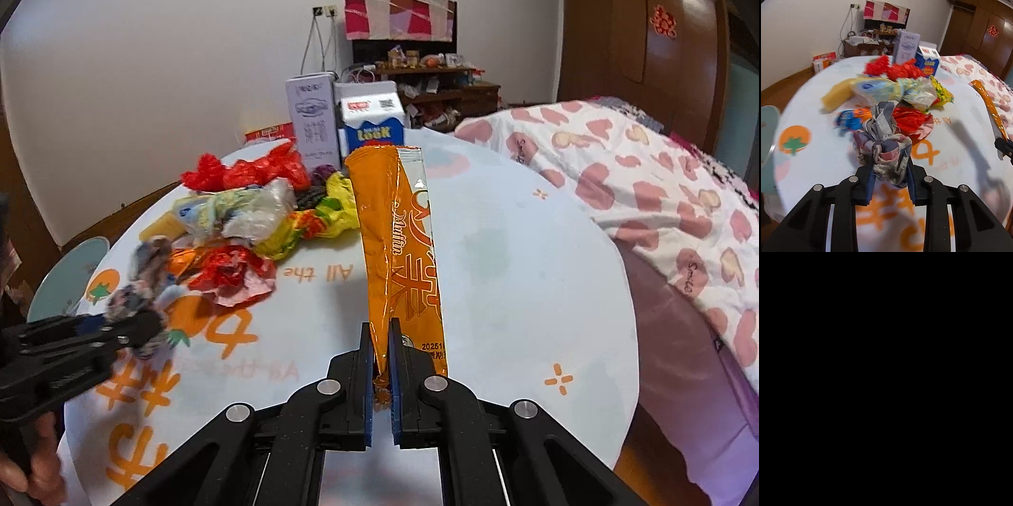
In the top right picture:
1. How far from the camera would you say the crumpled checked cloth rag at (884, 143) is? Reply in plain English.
In camera coordinates, the crumpled checked cloth rag at (884, 143) has a depth of 10.3cm.
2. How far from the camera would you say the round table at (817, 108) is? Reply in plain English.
In camera coordinates, the round table at (817, 108) has a depth of 19.1cm.
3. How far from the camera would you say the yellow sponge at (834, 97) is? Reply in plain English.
In camera coordinates, the yellow sponge at (834, 97) has a depth of 18.8cm.
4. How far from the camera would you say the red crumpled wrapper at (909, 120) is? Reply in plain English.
In camera coordinates, the red crumpled wrapper at (909, 120) has a depth of 16.7cm.
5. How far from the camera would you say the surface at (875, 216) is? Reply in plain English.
In camera coordinates, the surface at (875, 216) has a depth of 10.1cm.
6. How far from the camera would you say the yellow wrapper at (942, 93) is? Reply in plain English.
In camera coordinates, the yellow wrapper at (942, 93) has a depth of 23.0cm.
